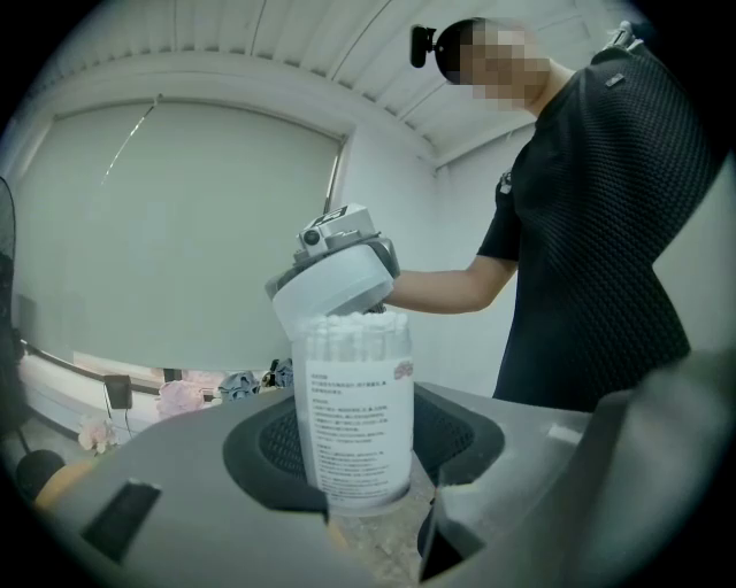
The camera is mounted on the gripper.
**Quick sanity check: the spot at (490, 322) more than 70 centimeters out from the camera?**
yes

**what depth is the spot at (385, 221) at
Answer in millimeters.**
1267

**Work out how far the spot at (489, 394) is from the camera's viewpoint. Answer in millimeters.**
1081

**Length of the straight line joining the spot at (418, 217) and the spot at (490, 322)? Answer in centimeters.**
108

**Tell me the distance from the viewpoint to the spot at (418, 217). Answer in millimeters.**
1466

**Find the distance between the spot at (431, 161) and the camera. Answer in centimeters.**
157

